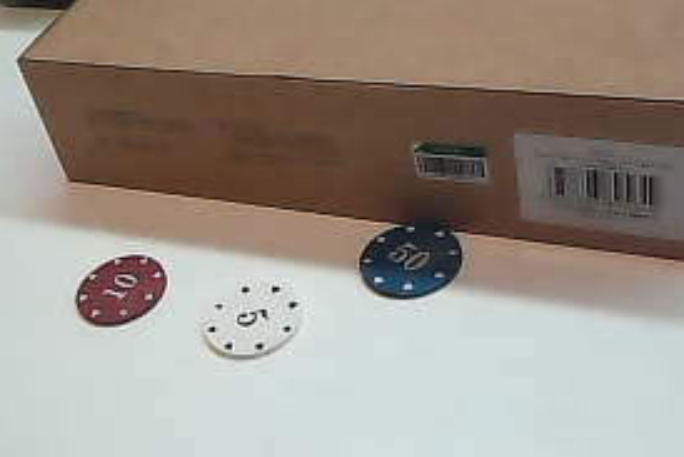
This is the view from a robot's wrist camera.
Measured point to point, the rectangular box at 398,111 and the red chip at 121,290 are 5.3 inches apart.
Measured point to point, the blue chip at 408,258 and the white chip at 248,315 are 2.5 inches apart.
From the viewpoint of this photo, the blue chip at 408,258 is 16.9 inches away.
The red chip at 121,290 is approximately 1.5 inches in width.
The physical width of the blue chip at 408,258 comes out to 1.5 inches.
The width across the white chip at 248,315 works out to 1.5 inches.
